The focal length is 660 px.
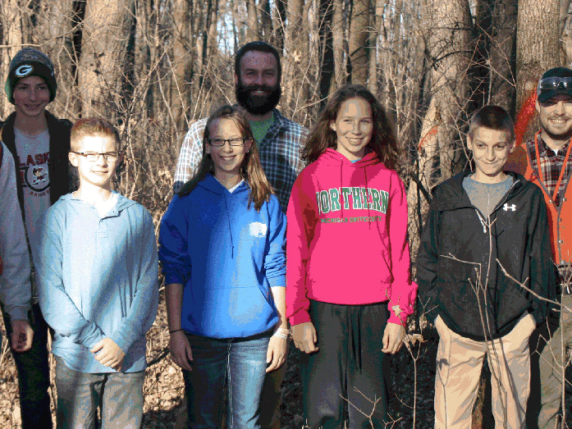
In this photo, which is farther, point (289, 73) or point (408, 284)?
point (289, 73)

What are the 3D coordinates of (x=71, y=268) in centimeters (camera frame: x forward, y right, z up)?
(306, -101, -26)

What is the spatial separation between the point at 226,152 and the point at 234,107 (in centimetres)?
27

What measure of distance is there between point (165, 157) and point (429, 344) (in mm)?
2944

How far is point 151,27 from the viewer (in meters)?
10.0

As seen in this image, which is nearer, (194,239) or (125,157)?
(194,239)

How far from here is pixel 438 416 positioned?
3.56m

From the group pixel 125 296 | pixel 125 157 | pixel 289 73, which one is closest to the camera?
pixel 125 296

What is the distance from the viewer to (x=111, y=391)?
306 cm

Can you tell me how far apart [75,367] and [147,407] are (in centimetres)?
227

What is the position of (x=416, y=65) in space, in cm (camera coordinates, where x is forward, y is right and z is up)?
(653, 127, 146)

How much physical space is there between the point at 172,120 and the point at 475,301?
338 centimetres

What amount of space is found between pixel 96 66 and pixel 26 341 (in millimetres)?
4340

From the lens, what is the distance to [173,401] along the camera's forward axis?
5.24 m

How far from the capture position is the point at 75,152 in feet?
10.5

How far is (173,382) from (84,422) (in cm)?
256

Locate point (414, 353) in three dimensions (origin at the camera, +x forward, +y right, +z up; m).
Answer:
(5.82, 1.11, -1.21)

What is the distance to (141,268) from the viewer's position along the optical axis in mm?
3196

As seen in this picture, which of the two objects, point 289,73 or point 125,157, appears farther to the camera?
point 289,73

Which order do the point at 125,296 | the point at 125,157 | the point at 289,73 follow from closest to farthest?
the point at 125,296 → the point at 125,157 → the point at 289,73

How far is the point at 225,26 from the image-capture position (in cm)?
1298

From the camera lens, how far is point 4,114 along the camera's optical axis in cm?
639

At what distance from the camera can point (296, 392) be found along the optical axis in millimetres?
5553
